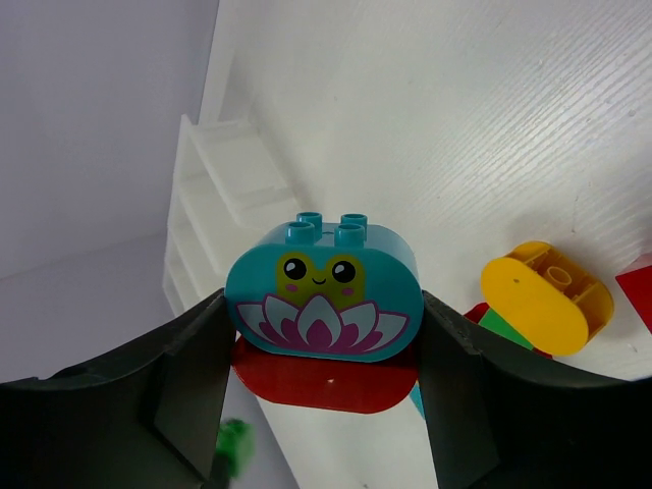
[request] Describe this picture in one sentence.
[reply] A gripper with black fingers holds a turquoise toy brick with a smiling face and a flower on it, together with a red rounded brick, above a pale surface with other colourful bricks and a white container.
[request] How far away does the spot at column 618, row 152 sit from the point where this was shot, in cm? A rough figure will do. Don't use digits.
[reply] Nineteen centimetres
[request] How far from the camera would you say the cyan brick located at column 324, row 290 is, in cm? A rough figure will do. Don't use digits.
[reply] Twelve centimetres
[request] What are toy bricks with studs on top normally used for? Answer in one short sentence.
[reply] They are used by children to build things by fitting them together.
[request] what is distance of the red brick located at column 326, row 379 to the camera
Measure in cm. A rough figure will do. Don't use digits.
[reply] Thirteen centimetres
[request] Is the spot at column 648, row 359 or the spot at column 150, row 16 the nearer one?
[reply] The spot at column 648, row 359
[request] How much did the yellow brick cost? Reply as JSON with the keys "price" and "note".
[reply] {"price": null, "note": "The photo doesn't show what the brick cost."}
